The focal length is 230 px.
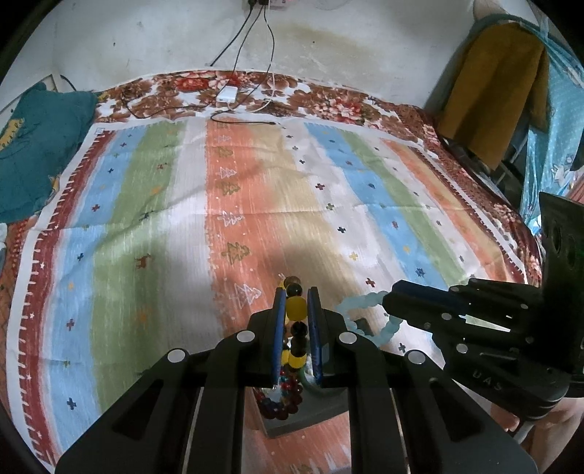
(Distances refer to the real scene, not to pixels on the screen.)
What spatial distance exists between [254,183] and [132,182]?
0.25 m

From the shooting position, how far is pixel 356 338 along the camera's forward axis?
2.98 inches

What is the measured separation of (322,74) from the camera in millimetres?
844

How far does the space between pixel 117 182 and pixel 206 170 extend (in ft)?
0.65

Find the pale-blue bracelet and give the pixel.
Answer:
(369, 310)

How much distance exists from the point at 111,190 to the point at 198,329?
13.11 inches

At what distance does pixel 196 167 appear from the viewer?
1.355ft

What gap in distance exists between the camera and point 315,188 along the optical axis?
45.4 cm

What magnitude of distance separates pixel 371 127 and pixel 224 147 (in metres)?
0.66

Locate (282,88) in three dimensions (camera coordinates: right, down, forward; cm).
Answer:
(-5.4, -61.7, 75.5)

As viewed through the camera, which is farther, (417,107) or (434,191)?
(417,107)

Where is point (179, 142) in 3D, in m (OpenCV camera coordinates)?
(-0.284, -0.240, 0.454)

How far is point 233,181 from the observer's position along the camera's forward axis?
0.41 m

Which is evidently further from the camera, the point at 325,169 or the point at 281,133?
the point at 281,133

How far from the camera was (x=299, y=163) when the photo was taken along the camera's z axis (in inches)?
20.16

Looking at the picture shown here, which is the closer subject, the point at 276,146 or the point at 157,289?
the point at 157,289

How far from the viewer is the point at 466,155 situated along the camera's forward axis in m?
0.95

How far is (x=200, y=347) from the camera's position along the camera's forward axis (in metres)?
0.22
